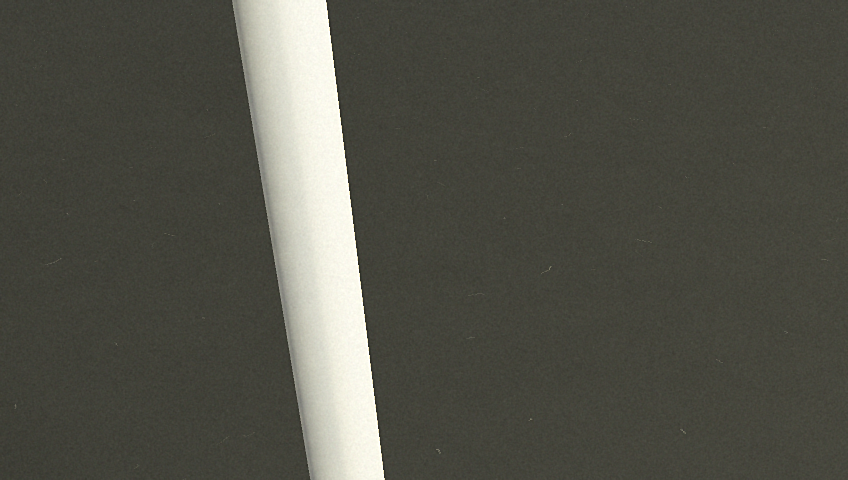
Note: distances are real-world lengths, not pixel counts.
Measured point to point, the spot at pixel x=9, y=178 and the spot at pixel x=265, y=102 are 108.7 centimetres apart.
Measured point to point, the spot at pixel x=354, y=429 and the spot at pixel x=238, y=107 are 127.0 centimetres apart.
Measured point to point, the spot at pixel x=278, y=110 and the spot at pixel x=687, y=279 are 72.8 centimetres apart.
